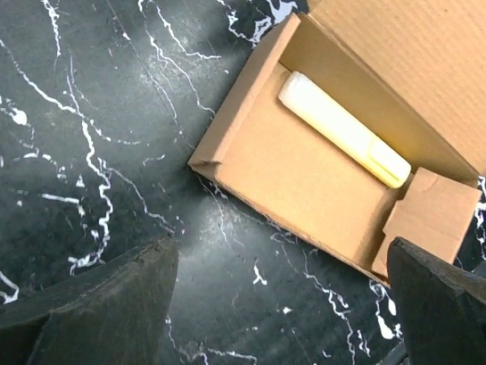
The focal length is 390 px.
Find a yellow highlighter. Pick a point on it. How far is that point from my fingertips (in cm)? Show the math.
Where the fingertips would meet: at (281, 243), depth ≈ 14.9 cm
Yellow highlighter: at (303, 97), depth ≈ 24.9 cm
Forward = object depth - fingertip depth = 24.9 - 14.9 = 10.0 cm
Right of the fingertips ≈ 1.3 cm
Down from the fingertips ≈ -8.2 cm
Total distance = sqrt(forward^2 + right^2 + down^2) = sqrt(10.0^2 + 1.3^2 + (-8.2)^2) = 13.0 cm
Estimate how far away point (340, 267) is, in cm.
29.2
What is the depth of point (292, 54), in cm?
23.7
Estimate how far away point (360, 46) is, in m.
0.216
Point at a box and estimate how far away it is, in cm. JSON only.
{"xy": [468, 64], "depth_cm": 22.3}
